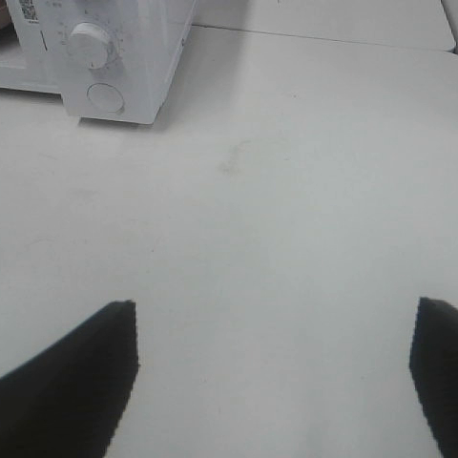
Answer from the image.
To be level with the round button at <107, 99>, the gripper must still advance 0.388 meters.
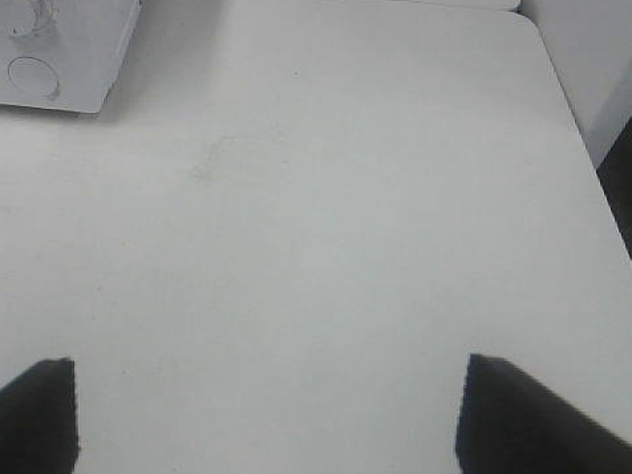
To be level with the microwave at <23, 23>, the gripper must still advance 0.349 meters.
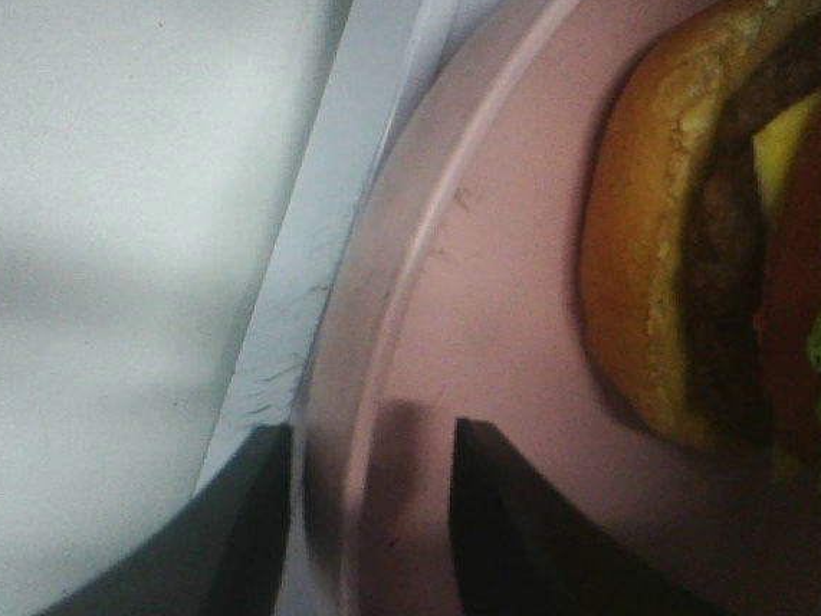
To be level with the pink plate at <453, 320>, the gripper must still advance 0.033 meters.
